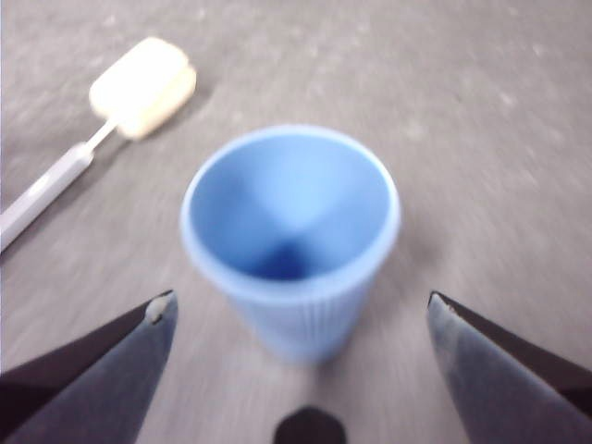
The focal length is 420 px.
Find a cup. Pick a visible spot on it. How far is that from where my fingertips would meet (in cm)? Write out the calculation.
Where the fingertips would meet: pixel (303, 301), depth ≈ 13.4 cm
Cup: pixel (290, 212), depth ≈ 19.9 cm
Ahead = object depth - fingertip depth = 19.9 - 13.4 = 6.5 cm
Right of the fingertips ≈ -0.6 cm
Down from the fingertips ≈ -3.0 cm
Straight-line distance = sqrt(ahead^2 + right^2 + down^2) = sqrt(6.5^2 + (-0.6)^2 + (-3.0)^2) = 7.2 cm
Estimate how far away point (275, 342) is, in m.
0.201
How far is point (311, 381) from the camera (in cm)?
22.0
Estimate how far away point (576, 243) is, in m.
0.260
